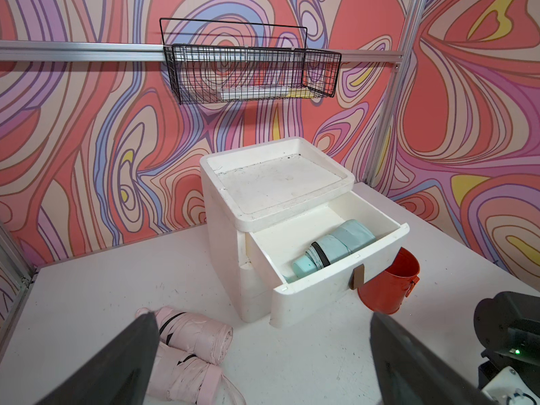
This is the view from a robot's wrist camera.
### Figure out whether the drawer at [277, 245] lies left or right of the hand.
Right

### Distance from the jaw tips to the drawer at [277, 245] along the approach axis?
About 0.277 meters

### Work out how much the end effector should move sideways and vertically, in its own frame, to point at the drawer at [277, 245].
0.028 meters right, 0.174 meters down

